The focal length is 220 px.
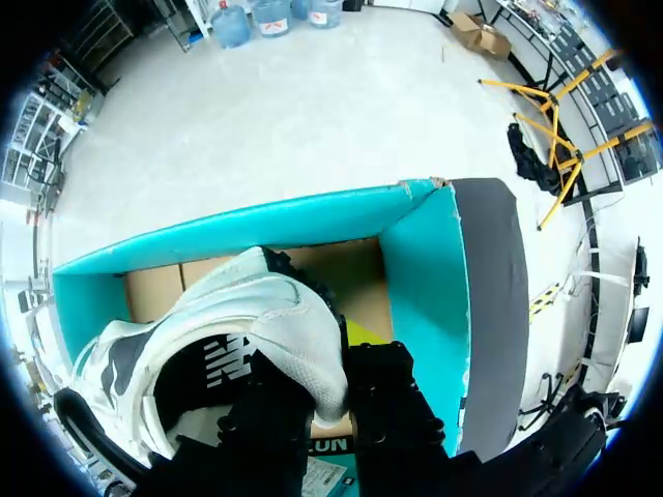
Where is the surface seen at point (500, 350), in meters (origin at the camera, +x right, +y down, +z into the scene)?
(0.262, 0.167, 0.238)

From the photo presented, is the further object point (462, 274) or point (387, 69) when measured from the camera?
point (387, 69)

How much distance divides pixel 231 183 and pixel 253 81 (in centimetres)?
18.2

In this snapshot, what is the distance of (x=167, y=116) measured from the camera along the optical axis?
25.3 cm

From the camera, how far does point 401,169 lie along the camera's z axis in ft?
0.822

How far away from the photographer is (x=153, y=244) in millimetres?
102

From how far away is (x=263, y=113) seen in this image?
25.3cm

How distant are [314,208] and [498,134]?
1.253 feet

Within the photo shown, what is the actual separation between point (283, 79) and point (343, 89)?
0.312ft

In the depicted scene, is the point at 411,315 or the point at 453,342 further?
the point at 411,315

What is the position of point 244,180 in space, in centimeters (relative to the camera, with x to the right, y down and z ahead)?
(-10.7, -7.7, 24.5)

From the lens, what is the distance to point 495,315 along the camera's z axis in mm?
242

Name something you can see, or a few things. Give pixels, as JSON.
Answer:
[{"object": "heel collar", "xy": [311, 351]}]

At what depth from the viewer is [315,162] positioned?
0.815 ft

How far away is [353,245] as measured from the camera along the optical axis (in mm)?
238

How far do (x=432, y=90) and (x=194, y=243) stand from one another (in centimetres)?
37.9

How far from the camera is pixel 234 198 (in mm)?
243

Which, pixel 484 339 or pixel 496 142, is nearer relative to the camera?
pixel 484 339
